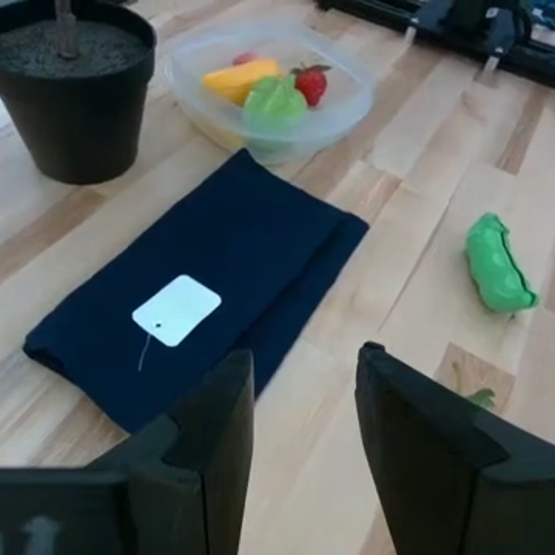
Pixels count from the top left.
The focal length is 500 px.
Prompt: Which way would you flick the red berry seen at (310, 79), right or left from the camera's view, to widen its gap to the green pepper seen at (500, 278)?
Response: left

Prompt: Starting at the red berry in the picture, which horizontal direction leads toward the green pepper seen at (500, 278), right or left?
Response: right

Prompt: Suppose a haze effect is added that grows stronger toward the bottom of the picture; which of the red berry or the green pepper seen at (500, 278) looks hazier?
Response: the green pepper

